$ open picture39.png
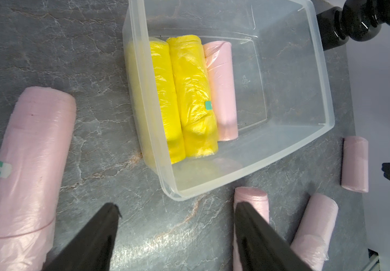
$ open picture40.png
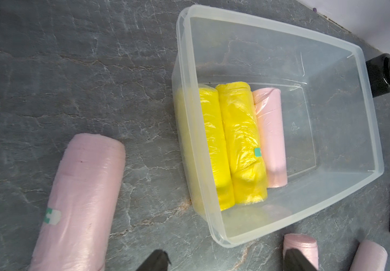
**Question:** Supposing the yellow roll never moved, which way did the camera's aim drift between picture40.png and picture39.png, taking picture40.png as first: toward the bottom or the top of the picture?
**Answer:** the bottom

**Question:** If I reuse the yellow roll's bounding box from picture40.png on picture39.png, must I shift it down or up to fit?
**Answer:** up

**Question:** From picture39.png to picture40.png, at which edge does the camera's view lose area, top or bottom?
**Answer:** bottom

